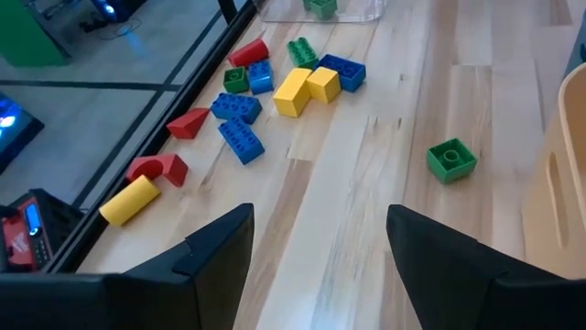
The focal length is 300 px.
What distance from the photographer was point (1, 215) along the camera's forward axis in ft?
3.409

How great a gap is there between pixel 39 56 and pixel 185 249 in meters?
3.749

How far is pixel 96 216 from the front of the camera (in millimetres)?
343

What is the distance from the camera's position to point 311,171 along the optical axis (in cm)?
33.0

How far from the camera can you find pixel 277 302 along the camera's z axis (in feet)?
0.845

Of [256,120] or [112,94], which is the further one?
[112,94]

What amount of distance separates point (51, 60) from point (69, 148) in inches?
56.71

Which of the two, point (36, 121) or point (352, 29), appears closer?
point (352, 29)

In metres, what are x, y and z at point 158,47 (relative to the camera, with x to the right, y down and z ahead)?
(-1.152, -1.014, 2.479)

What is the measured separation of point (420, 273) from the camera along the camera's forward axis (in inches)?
3.29

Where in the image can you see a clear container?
[320,8]

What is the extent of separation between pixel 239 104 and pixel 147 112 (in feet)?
6.067

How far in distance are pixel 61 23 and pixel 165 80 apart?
183.3cm

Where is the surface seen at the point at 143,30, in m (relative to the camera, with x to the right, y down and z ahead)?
(-1.424, -1.279, 2.747)

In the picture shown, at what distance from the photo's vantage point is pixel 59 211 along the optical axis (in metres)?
1.181

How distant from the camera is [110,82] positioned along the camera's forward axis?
2342 mm

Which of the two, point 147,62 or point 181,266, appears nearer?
point 181,266

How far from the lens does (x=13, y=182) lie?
1.897 metres
